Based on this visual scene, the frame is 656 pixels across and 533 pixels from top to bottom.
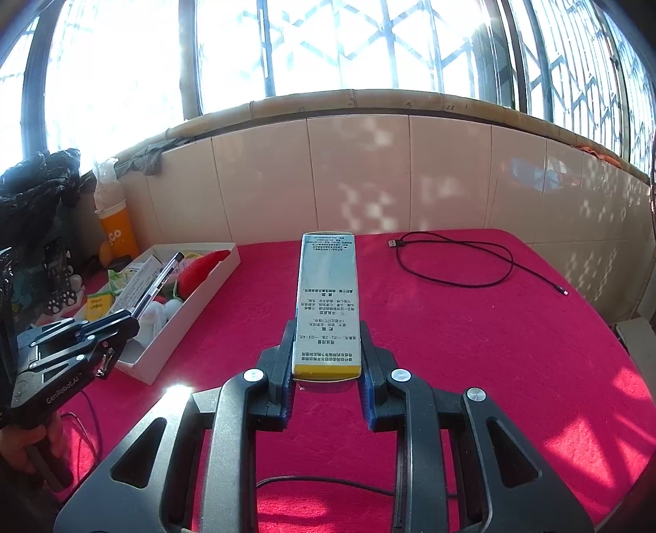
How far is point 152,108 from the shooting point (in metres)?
0.528

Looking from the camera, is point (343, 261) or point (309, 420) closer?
point (343, 261)

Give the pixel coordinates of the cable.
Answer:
[455, 262]

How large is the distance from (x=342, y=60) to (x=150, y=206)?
62.7 cm

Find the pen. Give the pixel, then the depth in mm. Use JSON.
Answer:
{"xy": [160, 282], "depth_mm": 193}

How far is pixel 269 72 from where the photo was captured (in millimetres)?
488

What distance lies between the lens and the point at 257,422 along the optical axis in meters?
0.066

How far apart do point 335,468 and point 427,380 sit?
125 millimetres

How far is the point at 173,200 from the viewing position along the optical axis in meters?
0.494

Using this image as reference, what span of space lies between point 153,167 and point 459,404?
61.8 centimetres

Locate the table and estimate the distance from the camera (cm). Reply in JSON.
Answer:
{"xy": [492, 349], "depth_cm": 23.3}

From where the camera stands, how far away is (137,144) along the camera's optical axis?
17.38 inches

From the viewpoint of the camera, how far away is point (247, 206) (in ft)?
1.657

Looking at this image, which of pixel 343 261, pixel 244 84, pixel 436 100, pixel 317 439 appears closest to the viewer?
pixel 343 261

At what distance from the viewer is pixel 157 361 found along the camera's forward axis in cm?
25.1

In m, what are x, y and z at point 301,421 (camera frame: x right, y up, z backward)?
(-0.021, -0.141, -0.201)

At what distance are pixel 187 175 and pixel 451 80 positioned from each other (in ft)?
2.488

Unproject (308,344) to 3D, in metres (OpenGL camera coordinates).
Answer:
(-0.006, -0.027, -0.087)

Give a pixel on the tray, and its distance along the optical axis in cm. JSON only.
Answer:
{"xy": [192, 311], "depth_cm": 32.9}

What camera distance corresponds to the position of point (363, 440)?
17.8 centimetres

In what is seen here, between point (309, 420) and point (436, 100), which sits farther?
point (436, 100)
